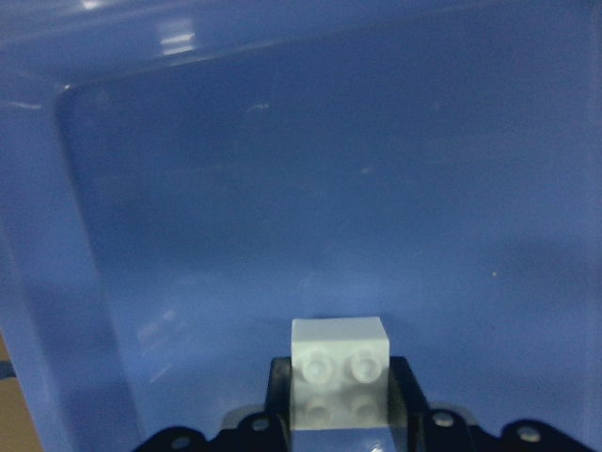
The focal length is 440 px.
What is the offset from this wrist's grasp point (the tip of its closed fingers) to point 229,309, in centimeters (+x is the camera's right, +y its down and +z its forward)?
(-4.3, -2.4, 2.0)

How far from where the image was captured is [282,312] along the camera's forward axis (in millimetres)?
177

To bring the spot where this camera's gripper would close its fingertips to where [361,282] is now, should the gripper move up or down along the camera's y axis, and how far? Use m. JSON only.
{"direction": "up", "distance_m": 0.036}

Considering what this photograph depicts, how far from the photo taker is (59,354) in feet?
0.55

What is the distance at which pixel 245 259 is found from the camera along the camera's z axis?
173 mm

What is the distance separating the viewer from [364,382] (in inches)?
5.51

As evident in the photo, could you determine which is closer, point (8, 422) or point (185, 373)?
point (185, 373)

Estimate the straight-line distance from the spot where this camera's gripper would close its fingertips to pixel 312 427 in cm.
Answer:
2.2

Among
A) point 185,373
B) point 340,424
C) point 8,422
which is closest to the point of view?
point 340,424

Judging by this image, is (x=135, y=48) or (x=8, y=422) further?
(x=8, y=422)

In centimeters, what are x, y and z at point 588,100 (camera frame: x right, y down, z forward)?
(9.5, -4.2, 14.5)

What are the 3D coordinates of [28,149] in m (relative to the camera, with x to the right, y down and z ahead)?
(-0.102, -0.029, 0.161)

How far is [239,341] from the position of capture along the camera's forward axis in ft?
0.60

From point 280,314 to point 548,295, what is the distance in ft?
0.34

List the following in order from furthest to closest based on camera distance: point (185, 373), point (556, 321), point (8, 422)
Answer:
point (8, 422)
point (185, 373)
point (556, 321)

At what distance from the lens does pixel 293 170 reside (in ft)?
0.53

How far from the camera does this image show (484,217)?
15.8cm

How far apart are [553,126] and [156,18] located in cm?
13.3

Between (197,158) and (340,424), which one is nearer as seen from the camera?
(340,424)

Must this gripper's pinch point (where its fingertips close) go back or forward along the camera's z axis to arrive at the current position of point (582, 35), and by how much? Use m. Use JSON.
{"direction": "back", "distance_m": 0.020}

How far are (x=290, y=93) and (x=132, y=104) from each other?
60 millimetres

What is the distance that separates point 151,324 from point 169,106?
91 millimetres

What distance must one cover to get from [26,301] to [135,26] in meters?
0.10

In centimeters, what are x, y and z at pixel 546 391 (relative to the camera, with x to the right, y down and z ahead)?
(9.6, 6.5, 17.2)

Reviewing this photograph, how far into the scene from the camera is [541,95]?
14.6cm

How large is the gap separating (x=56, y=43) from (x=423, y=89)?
0.12 m

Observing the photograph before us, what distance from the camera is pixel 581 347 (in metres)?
0.17
